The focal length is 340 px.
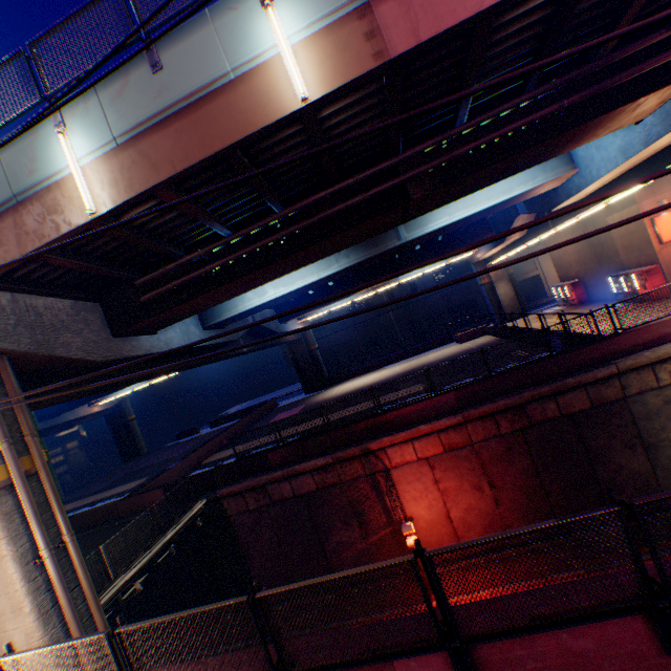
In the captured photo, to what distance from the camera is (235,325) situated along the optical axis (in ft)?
65.7

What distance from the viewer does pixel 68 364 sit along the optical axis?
9.95 m

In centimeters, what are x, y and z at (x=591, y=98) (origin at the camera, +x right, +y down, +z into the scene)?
(647, -599, 847)

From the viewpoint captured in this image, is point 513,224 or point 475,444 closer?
point 475,444

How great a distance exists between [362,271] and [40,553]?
22796 mm

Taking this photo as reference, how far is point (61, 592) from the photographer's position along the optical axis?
25.2ft

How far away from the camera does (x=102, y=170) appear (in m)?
7.13

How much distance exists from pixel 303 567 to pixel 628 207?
27.2 metres

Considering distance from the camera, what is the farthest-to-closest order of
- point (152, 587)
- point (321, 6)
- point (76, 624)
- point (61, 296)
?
point (152, 587), point (61, 296), point (76, 624), point (321, 6)

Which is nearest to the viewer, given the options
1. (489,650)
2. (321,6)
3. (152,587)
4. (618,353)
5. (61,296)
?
(489,650)

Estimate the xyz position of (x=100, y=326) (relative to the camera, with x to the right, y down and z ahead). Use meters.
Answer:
(-7.67, -0.29, 10.93)

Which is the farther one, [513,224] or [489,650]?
[513,224]

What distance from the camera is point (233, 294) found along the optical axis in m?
12.0

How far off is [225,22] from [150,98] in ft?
6.78

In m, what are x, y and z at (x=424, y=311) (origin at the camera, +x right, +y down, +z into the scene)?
(12.46, -3.32, 47.19)

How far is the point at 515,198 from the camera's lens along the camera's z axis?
1442 centimetres

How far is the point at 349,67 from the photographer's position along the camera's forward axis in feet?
20.1

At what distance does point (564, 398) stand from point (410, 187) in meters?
10.6

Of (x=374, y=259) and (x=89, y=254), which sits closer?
(x=89, y=254)

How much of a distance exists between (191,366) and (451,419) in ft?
42.7

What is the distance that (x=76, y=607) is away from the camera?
7801 millimetres

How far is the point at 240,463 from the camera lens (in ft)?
53.7

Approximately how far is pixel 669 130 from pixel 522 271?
125 feet
